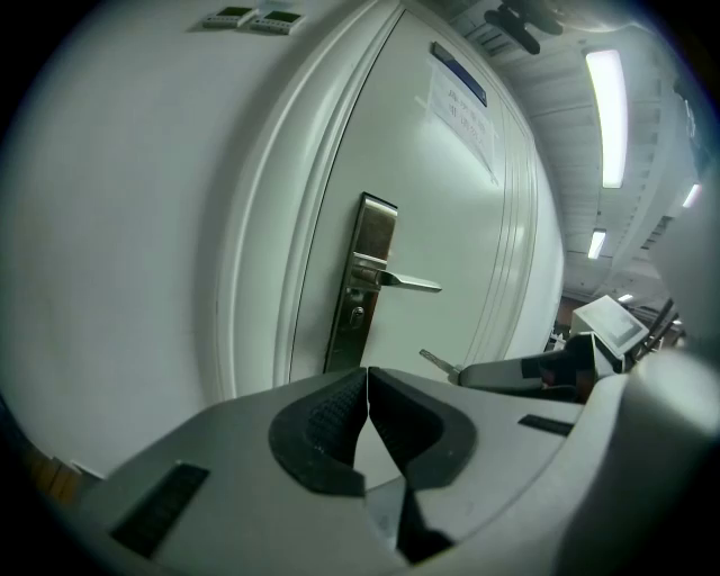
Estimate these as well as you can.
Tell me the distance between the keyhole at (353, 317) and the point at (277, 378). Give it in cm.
16.8 cm.
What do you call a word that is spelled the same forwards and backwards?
It is called a palindrome.
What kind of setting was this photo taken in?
Indoors, in an office-like space
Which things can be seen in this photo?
A door with a lever handle and lock plate, a paper notice, a key held out at the right, wall-mounted control panels, ceiling lights and the gripper.
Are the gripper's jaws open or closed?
Closed, with the tips touching
